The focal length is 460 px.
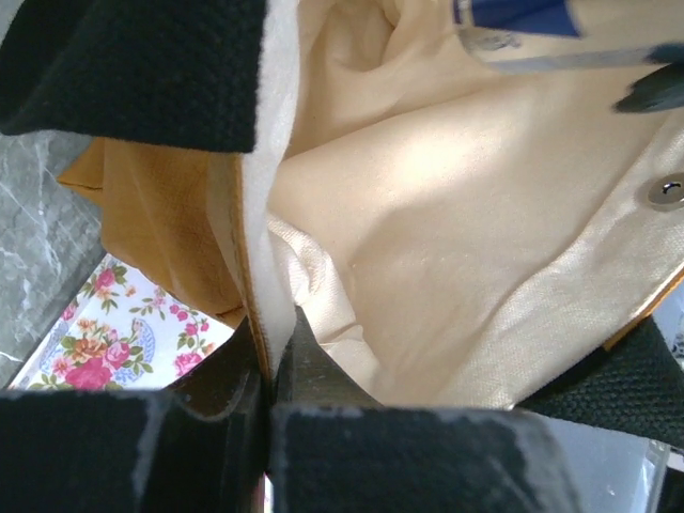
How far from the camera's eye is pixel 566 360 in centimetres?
13.9

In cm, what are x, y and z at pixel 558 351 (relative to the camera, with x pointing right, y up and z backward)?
(6.4, -2.8, -14.2)

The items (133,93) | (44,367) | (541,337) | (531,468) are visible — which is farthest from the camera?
(44,367)

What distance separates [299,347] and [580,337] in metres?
0.089

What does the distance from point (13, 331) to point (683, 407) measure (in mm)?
315

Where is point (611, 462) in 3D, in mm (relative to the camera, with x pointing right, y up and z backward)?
(371, -284, -664)

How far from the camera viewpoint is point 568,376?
0.451ft

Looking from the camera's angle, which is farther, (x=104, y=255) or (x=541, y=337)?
(x=104, y=255)

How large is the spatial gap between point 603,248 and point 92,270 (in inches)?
10.87

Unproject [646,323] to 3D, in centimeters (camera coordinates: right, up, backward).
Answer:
(8.8, -1.9, -14.1)

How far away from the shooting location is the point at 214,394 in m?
0.076

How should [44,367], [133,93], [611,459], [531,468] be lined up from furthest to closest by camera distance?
1. [611,459]
2. [44,367]
3. [133,93]
4. [531,468]

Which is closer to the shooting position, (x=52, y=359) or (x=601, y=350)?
(x=601, y=350)

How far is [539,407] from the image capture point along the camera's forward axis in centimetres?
13.1

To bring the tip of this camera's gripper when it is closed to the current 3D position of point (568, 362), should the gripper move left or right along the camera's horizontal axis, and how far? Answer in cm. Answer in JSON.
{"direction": "right", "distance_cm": 8.4}

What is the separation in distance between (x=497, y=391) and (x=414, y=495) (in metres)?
0.120

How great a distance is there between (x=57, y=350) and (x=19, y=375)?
0.95 inches

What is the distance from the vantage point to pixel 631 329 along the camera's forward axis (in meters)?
0.141

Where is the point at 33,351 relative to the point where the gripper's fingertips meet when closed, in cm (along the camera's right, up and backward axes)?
(-16.9, -3.9, -11.6)

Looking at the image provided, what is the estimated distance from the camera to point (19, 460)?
0.029 metres

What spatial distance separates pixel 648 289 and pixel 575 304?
19 millimetres

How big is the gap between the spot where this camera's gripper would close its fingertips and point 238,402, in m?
0.077

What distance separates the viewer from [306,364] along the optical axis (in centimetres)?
9.3

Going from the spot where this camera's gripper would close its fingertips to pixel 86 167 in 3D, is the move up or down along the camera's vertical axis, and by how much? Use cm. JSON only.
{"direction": "up", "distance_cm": 7.4}

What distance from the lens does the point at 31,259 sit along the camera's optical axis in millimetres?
265

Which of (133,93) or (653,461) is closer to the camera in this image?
(133,93)

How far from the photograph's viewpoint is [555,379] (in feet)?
0.456
